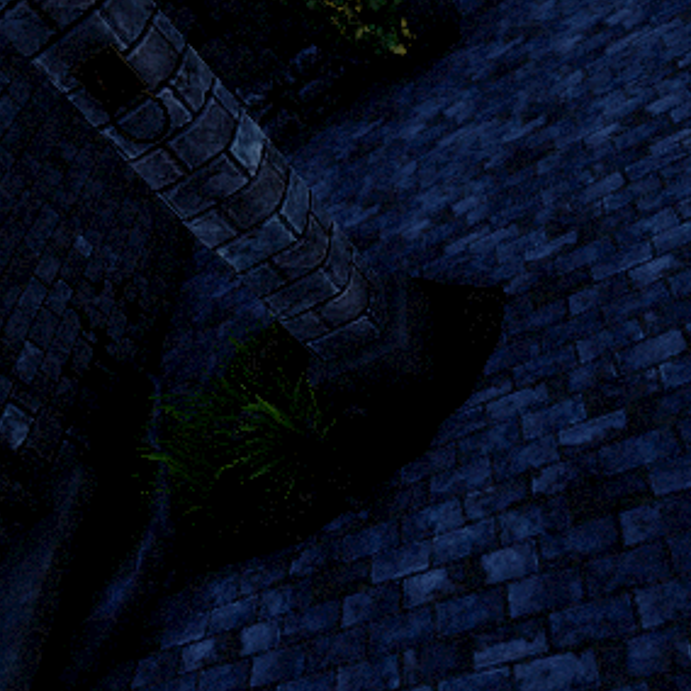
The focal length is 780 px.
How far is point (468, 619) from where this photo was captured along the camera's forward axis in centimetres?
355

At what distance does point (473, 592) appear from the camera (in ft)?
11.9

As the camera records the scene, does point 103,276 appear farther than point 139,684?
Yes

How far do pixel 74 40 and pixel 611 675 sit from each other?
342cm

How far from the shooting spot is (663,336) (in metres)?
3.92

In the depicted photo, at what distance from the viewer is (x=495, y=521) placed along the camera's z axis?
3811mm

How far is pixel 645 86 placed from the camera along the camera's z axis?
5.41 metres

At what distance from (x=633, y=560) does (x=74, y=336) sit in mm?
4717

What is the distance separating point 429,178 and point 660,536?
151 inches

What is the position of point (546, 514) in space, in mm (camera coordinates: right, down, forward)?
(963, 809, 3662)

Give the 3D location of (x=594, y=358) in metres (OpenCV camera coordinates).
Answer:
(1.34, 0.07, 4.10)

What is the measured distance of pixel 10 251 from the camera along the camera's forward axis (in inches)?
243

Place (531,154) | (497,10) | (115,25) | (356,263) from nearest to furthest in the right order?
(115,25), (356,263), (531,154), (497,10)

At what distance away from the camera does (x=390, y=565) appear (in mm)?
4026

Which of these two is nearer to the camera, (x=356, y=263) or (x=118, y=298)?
(x=356, y=263)

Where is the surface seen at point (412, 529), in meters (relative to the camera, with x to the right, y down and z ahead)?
(0.36, 0.98, 4.09)

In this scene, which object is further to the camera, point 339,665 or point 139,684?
point 139,684

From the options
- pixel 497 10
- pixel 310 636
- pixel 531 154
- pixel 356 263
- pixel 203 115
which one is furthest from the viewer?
pixel 497 10

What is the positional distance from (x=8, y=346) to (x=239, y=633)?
283 centimetres

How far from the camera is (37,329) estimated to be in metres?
6.08

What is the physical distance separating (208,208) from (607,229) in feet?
7.89

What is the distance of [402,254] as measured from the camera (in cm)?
587

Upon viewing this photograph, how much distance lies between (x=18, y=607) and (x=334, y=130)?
5.46m
